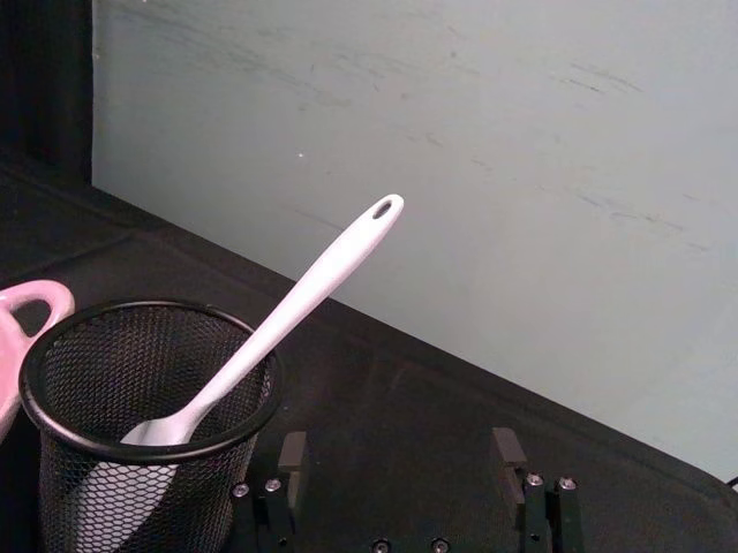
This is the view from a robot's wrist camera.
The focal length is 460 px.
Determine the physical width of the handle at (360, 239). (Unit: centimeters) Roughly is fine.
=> about 1 cm
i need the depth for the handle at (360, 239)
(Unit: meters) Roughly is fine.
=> about 0.19 m
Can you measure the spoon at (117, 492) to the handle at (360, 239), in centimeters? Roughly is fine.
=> about 12 cm
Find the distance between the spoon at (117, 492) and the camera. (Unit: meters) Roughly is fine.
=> about 0.15 m
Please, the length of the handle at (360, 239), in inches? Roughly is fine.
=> about 5 in
